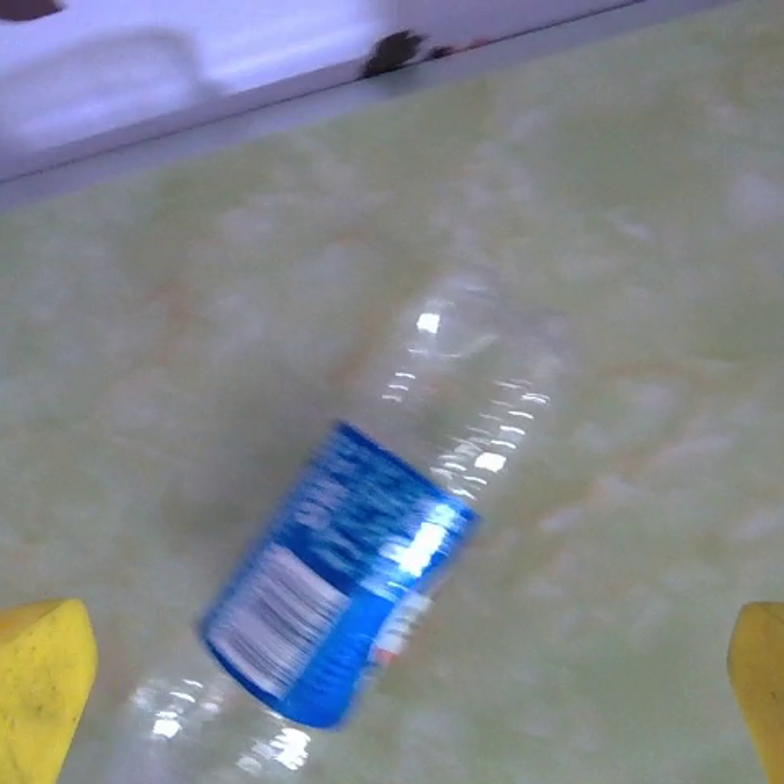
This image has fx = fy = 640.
Determine the lateral and vertical displacement of the end effector required to align it with the blue-labelled bottle in the gripper's frame.
0.024 m left; 0.066 m down.
If we only count the gripper's forward direction, how far is the blue-labelled bottle from the fingertips?
0.059 m.
